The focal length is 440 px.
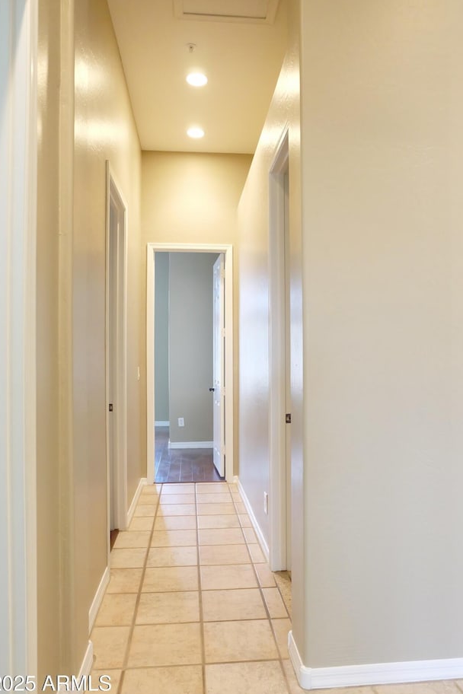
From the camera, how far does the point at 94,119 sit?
2118mm

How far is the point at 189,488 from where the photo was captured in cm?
395

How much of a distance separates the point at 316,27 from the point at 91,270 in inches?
50.8

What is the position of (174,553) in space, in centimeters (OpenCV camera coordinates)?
(-34, 124, 266)

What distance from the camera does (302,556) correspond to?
5.24 ft

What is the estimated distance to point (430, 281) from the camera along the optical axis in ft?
5.42

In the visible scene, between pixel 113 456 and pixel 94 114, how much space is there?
2054 millimetres

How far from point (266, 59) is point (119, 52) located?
0.93 metres

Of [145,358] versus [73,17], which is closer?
[73,17]

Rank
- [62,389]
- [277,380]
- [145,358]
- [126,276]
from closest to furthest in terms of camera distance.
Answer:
[62,389], [277,380], [126,276], [145,358]

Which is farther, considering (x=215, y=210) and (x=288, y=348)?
(x=215, y=210)

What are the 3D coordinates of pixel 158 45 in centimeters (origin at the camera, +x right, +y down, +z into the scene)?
(-45, -185, 275)

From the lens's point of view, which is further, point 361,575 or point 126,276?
point 126,276

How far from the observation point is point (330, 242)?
5.26ft

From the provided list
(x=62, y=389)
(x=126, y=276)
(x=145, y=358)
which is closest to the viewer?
(x=62, y=389)

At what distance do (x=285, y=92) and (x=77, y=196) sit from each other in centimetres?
104

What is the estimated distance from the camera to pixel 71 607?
1531 mm

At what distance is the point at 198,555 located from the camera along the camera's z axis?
8.62 feet

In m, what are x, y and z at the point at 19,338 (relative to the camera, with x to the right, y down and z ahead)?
(-0.55, -0.02, 1.15)

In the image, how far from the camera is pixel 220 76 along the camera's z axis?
3.05 m

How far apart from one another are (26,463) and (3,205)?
673mm

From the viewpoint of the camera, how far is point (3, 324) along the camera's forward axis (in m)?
1.14

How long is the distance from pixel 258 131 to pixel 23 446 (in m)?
3.45
